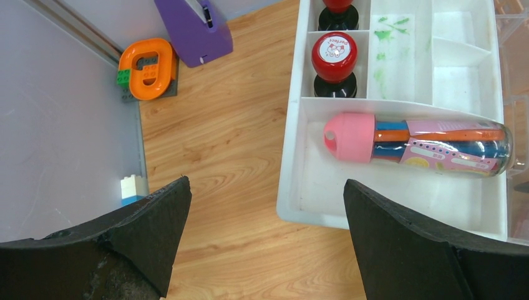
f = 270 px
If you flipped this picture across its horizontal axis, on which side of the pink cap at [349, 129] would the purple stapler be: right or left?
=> Left.
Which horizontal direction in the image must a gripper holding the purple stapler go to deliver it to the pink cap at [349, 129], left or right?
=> Right.
